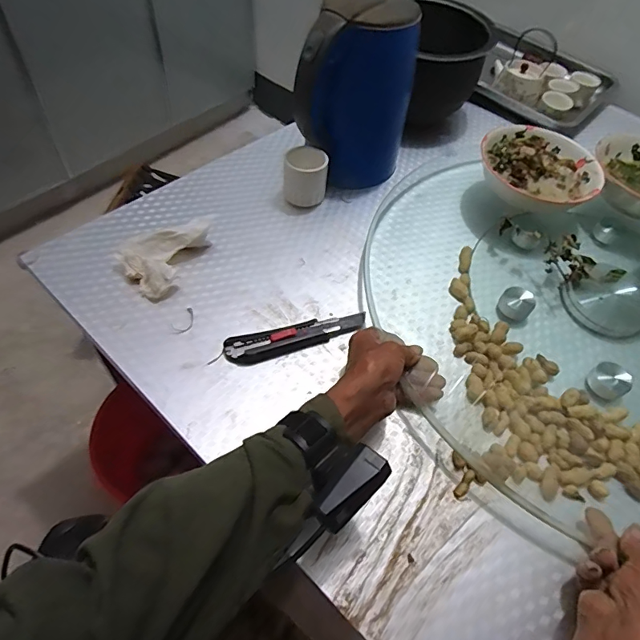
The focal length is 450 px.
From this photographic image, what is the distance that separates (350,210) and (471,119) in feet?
1.301

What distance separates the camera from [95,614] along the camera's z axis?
0.242 m

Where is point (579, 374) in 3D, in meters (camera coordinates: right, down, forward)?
(0.321, 0.067, 0.553)

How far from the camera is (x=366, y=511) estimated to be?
0.444 m

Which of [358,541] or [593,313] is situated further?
[593,313]

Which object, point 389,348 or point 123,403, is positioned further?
point 123,403

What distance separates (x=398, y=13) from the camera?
0.568 m

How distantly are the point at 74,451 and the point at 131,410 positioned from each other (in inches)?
13.14

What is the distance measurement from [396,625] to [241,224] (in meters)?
0.522

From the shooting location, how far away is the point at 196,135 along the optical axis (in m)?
1.624

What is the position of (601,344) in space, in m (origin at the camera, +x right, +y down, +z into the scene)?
(0.370, 0.032, 0.587)

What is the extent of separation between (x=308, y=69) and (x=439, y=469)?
50.3cm

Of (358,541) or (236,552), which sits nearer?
(236,552)

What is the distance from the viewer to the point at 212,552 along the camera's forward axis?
11.96 inches

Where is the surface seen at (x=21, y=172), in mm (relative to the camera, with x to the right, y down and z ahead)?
(-774, -381, 1158)

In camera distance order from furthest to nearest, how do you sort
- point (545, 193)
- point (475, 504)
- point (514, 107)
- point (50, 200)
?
point (50, 200), point (514, 107), point (545, 193), point (475, 504)

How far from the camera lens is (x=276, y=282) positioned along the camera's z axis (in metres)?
0.601

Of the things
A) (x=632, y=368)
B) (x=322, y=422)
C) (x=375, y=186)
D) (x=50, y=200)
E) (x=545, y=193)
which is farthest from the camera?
(x=50, y=200)

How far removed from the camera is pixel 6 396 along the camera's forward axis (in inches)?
40.85

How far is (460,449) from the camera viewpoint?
0.474 meters

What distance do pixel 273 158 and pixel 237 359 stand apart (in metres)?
0.382

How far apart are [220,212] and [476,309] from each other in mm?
393

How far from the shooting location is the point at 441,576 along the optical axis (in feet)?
1.367
